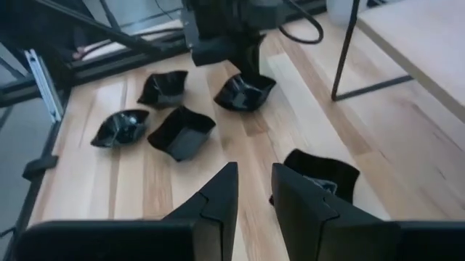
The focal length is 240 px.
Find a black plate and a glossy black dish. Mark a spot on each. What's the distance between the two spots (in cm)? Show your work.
Black plate: pixel (162, 95), depth ~ 45.0 cm
Glossy black dish: pixel (179, 137), depth ~ 39.7 cm
Offset across the image ~ 9.1 cm
Depth offset = 45.0 - 39.7 = 5.3 cm
Straight-line distance = sqrt(offset across the image**2 + depth offset**2) = sqrt(9.1**2 + 5.3**2) = 10.5 cm
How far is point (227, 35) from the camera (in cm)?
34.0
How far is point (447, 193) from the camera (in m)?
0.279
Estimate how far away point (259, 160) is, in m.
0.354
